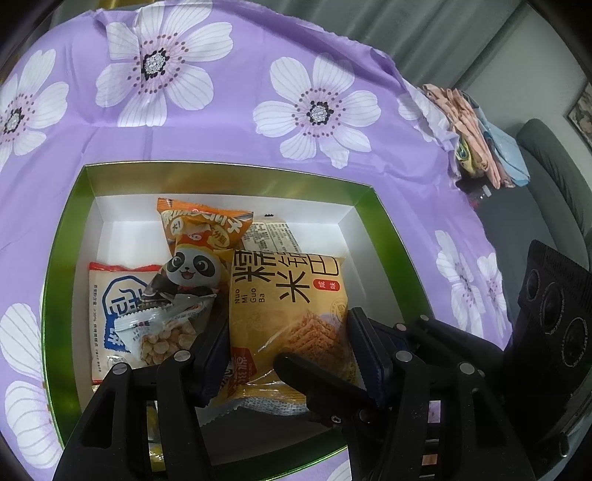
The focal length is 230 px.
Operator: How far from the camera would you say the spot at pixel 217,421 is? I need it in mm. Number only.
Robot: 118
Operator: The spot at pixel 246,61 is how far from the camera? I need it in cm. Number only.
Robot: 25.6
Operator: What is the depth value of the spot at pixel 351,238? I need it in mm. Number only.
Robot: 258
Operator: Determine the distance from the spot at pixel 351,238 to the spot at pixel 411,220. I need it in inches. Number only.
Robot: 7.1
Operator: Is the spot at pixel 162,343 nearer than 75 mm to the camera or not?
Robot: No.
